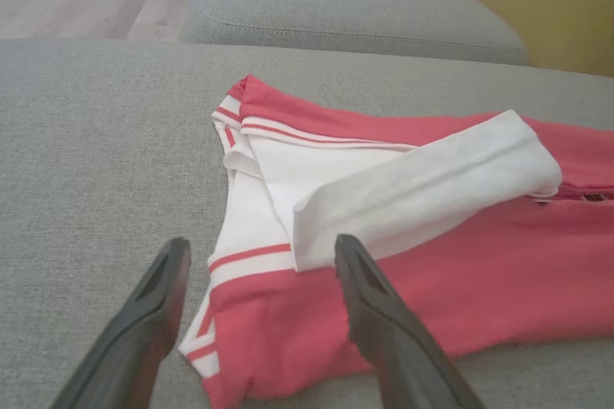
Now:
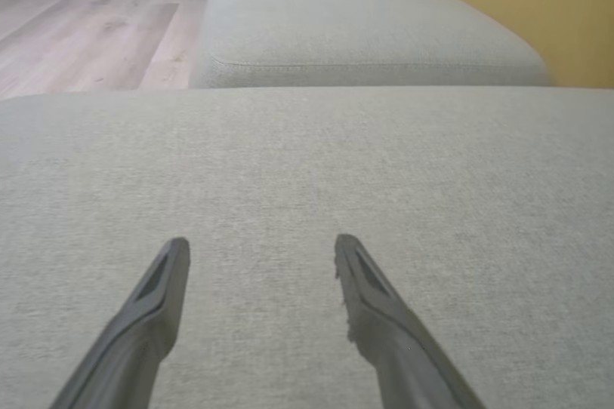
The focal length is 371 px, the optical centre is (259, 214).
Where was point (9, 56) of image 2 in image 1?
out of view
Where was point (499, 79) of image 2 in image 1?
[483, 59]
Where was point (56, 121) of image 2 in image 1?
[51, 62]
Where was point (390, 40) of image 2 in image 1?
[383, 12]
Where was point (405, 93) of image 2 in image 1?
[398, 59]
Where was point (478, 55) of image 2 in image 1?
[465, 34]
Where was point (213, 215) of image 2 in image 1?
[218, 153]
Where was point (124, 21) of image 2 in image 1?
out of view
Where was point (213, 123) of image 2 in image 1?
[213, 73]
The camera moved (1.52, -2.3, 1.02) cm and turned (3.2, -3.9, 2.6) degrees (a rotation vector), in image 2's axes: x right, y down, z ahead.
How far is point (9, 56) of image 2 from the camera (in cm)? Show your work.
Same point in image 1: out of view, so can't triangulate
Depth ~ 144.1 cm
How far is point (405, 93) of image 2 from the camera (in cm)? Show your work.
Same point in image 1: (398, 59)
Lens distortion: small
Corrected for the turn = (398, 59) rotated by (-3.2, 3.9, -2.6) degrees = (417, 72)
Shift in y = 72 - 93 = -21 px
Pixels from centre = 72 - 214 = -142 px
Depth = (focal length * move down - pixels from centre * move ahead) / shift = (371 * (-2.3) - (-142) * 1.02) / (-21) = (-853.3 - (-144.84)) / (-21) = -708.46 / (-21) = 33.7 cm
